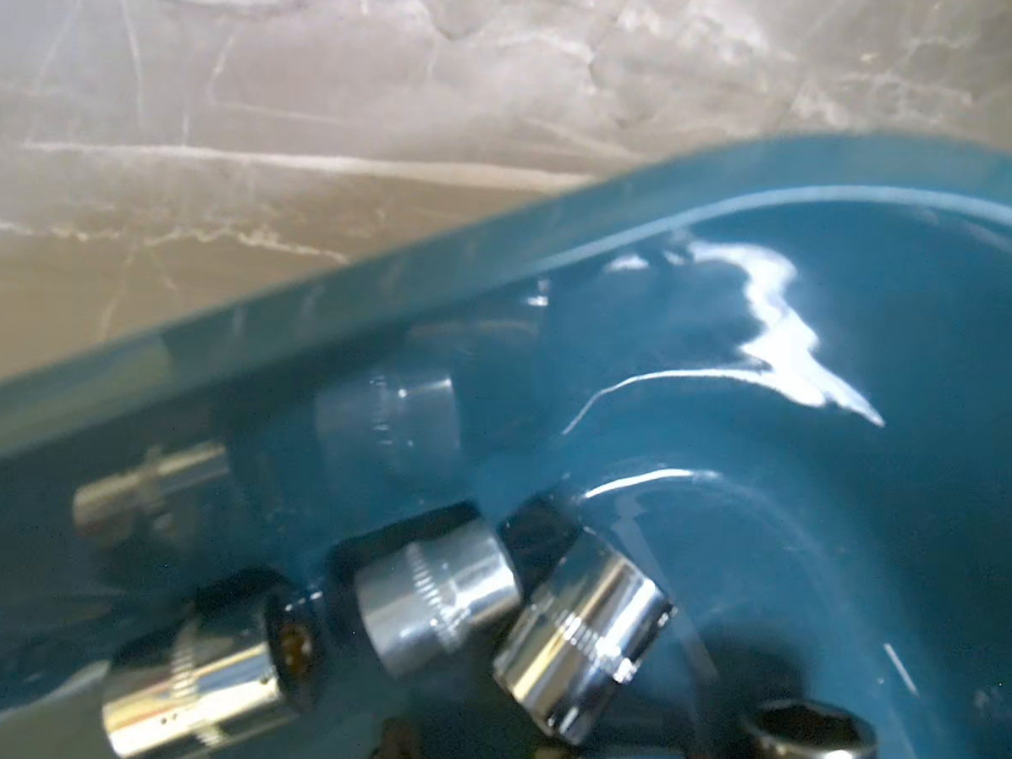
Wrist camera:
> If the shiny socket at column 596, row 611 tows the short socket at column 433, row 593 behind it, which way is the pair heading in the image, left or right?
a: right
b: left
a: right
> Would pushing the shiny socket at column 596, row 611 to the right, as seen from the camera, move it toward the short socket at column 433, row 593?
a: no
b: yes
a: no
